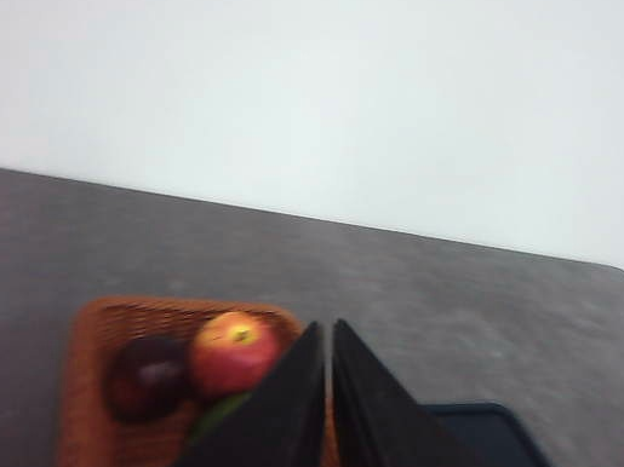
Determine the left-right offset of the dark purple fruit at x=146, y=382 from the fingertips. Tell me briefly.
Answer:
13.5 cm left, approximately.
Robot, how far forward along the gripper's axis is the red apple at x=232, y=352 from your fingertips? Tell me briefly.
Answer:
It's 26.3 cm.
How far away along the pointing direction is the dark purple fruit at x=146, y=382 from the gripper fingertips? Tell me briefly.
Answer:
That'd be 22.9 cm.
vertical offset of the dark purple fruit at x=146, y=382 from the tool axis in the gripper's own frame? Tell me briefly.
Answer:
It's 19.4 cm down.
